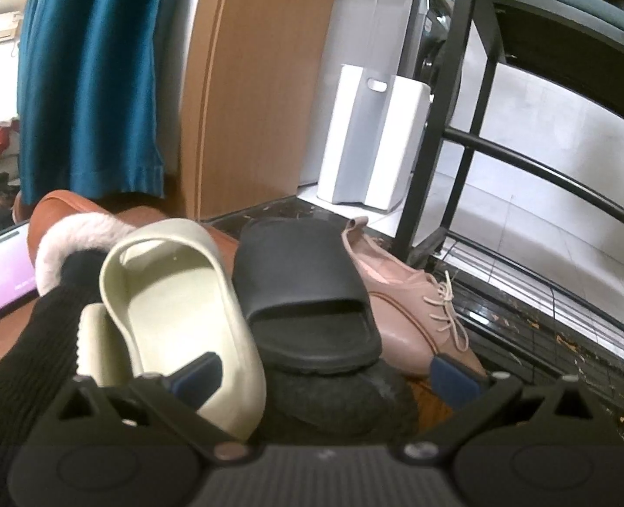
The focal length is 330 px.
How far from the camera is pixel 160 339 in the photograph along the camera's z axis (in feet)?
0.69

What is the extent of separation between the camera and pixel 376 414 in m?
0.20

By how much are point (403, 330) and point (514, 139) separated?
61.32 inches

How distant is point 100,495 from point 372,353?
20.3 cm

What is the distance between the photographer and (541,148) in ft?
4.12

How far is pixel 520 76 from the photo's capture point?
120.9 centimetres

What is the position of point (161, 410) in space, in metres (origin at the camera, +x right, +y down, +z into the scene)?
(-0.039, 0.039, 0.068)

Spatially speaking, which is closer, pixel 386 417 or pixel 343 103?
pixel 386 417

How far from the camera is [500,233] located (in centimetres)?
90.8

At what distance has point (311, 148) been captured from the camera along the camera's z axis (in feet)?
2.62

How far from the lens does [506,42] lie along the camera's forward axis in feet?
1.16

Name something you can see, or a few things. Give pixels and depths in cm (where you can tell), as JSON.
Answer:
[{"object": "blue curtain", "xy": [89, 82], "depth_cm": 40.5}, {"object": "wooden panel", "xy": [255, 91], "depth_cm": 54.5}, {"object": "cream slide", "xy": [177, 305], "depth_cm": 23.7}, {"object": "fur-lined brown shoe", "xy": [72, 230], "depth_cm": 26.6}, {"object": "black slide", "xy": [303, 295], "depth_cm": 23.5}, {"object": "pink lace-up shoe", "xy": [412, 305]}]

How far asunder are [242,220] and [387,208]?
371 millimetres

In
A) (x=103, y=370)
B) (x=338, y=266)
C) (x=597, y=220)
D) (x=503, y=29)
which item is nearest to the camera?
(x=103, y=370)

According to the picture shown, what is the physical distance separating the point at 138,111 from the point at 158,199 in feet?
0.63

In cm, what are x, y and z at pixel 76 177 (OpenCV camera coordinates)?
(-44.5, -15.3, 47.8)

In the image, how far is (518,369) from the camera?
1.181 ft

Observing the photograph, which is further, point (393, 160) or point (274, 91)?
point (393, 160)
